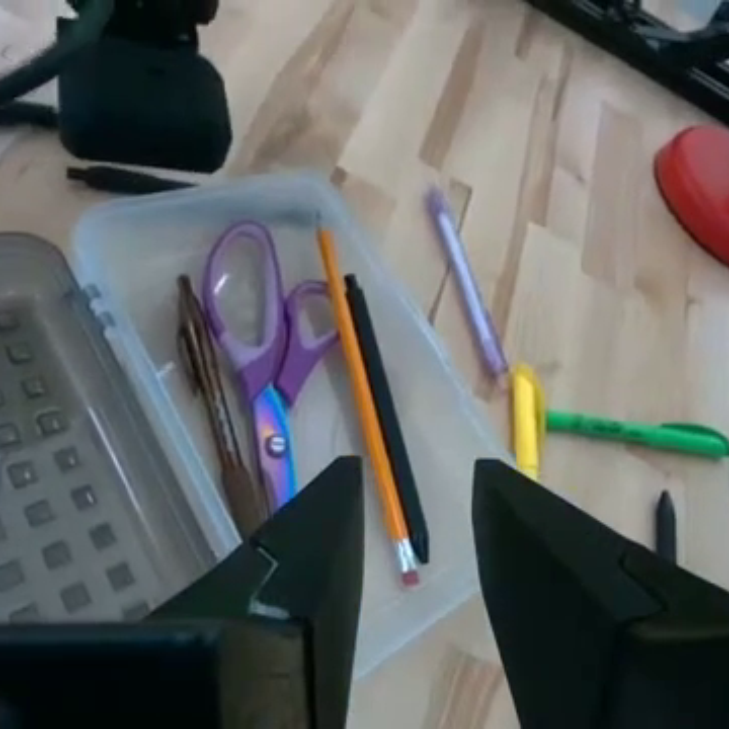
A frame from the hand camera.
Prompt: In which direction, left or right, would the yellow marker near (527, 393) travel across the frame if it were brought toward the middle?
[A] right
[B] left
Response: B

Prompt: Scanning the picture left to right like English text, which would you reach first, the green marker near (671, 436) or the orange pen near (391, 515)?
[A] the orange pen
[B] the green marker
Response: A

Prompt: Is the gripper's right side, from the camera's view, the side facing the yellow marker near (527, 393)?
[A] yes
[B] no
Response: A

Prompt: False or true: from the camera, it is false that the orange pen near (391, 515) is left of the green marker near (671, 436)?
[A] false
[B] true
Response: A

